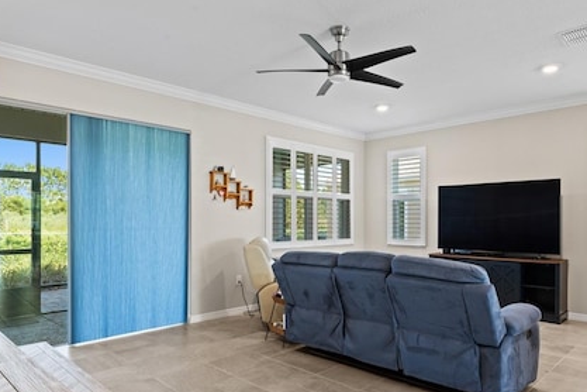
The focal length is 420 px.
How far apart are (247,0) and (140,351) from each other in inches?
127

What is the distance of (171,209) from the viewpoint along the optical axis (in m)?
5.18

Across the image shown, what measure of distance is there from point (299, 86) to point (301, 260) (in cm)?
228

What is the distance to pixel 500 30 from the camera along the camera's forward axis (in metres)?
3.42

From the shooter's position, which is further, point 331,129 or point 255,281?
point 331,129

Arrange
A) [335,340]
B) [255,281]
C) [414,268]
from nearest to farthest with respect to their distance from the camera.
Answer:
1. [414,268]
2. [335,340]
3. [255,281]

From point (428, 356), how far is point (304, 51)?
2845 mm

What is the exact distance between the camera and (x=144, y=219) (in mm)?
4965

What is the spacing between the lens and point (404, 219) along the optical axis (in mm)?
7029

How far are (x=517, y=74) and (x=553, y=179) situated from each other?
154 centimetres

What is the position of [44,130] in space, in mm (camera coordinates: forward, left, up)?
(6155, 3282, 844)

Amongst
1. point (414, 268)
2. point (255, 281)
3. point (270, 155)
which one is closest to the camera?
point (414, 268)

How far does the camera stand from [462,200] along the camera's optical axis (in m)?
5.88

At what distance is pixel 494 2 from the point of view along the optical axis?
3.00 metres

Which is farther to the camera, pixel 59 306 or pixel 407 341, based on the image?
pixel 59 306

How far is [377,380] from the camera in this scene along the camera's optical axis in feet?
10.5

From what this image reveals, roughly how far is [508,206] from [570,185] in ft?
2.54

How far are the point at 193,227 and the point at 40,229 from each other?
7.54 ft

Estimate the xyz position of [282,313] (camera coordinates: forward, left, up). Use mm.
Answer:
(4548, 108, -1280)

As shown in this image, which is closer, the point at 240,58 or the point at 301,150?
the point at 240,58

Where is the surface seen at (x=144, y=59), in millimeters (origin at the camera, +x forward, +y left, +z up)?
(4421, 1418, 1300)

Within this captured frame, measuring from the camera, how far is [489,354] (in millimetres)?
2558

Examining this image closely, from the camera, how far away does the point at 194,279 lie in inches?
209
